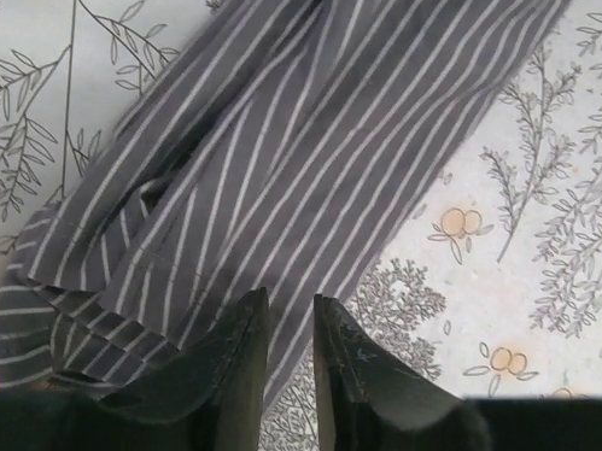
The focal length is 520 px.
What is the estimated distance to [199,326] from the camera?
179 millimetres

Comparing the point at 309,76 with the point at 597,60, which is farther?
the point at 597,60

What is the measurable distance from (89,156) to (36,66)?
0.100 ft

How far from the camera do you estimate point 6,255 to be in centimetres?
16.4

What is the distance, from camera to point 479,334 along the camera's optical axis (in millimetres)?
202

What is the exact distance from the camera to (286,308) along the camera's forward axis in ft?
0.607

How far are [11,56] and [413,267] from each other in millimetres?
150

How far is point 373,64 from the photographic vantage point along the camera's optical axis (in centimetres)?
17.5

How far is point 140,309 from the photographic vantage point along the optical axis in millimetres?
172

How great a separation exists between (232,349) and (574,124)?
166mm

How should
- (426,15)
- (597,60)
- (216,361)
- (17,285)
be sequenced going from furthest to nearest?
(597,60)
(426,15)
(17,285)
(216,361)

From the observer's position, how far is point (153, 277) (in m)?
0.171

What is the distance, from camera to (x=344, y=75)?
0.175 m

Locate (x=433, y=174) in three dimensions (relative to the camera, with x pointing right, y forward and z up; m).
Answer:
(0.047, 0.186, 0.018)

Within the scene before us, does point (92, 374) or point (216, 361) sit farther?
point (92, 374)

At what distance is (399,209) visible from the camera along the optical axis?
187 millimetres

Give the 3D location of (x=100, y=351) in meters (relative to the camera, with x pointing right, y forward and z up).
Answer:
(-0.068, 0.173, -0.043)

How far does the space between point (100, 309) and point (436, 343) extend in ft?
0.405

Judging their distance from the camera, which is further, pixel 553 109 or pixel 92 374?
pixel 553 109

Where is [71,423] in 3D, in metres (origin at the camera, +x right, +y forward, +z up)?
(-0.014, 0.032, -0.012)

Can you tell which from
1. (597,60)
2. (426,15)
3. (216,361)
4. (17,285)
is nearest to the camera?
(216,361)

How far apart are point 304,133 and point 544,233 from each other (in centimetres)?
10.3

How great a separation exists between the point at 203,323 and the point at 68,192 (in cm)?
6.2
